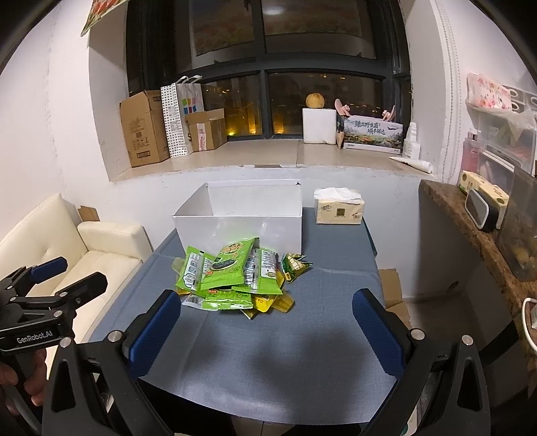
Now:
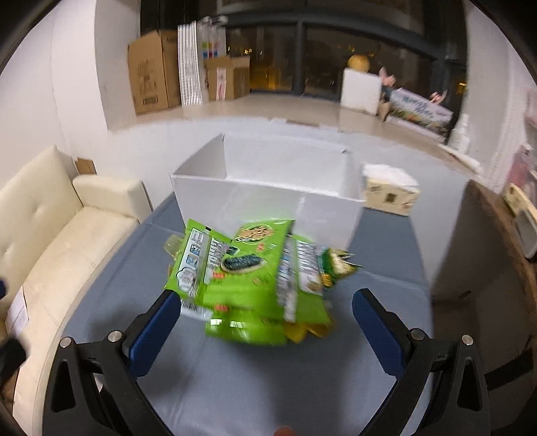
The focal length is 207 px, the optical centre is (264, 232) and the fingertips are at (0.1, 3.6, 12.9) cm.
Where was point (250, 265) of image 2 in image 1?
[228, 264]
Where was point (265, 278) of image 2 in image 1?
[237, 268]
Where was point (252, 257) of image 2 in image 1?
[229, 261]
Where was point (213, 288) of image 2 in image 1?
[206, 280]
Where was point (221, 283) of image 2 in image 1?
[210, 276]
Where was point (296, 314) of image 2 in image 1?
[259, 290]
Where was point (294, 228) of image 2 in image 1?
[260, 243]
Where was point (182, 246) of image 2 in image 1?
[185, 262]
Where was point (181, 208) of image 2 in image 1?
[182, 239]
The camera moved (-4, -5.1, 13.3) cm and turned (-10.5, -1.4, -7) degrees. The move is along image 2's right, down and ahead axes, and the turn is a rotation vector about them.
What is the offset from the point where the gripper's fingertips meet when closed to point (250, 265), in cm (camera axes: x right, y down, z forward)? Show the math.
Same point in image 1: (228, 264)
Lens distortion: small
Without the rotation = (228, 264) rotated by (10.5, 1.4, 7) degrees = (232, 222)
Disparity in y = 222 - 265 = -43 px
Pixels from centre = 222 - 232 = -10 px
Depth = (focal length * move down - pixels from centre * move ahead) / disparity = (207 * (-5.1) - (-10) * 13.3) / (-43) = (-1055.7 - (-133)) / (-43) = -922.7 / (-43) = 21.5 cm
Right of the camera = (x - centre x) * depth / focal length = (250 - 264) * 21.5 / 207 = -1.5 cm
Down from the camera = (y - centre y) * depth / focal length = (265 - 232) * 21.5 / 207 = 3.4 cm
Offset = (right, down, depth) - fingertips = (-1.5, 3.4, 21.5) - (0.1, 3.6, 12.9) = (-1.6, -0.2, 8.6) cm
Would the fingertips close on that exact spot? no
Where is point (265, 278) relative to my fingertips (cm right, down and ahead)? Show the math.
Same point in image 1: (237, 268)
Lens distortion: small
Without the rotation = (237, 268) rotated by (10.5, 1.4, 7) degrees = (241, 227)
Disparity in y = 227 - 278 = -51 px
Pixels from centre = 227 - 232 = -5 px
Depth = (focal length * move down - pixels from centre * move ahead) / disparity = (207 * (-5.1) - (-5) * 13.3) / (-51) = (-1055.7 - (-66.5)) / (-51) = -989.2 / (-51) = 19.4 cm
Right of the camera ~ 0.1 cm
Down from the camera ~ 4.5 cm
Offset = (right, down, depth) - fingertips = (0.1, 4.5, 19.4) - (0.1, 3.6, 12.9) = (0.0, 0.9, 6.5) cm
Would the fingertips close on that exact spot? no
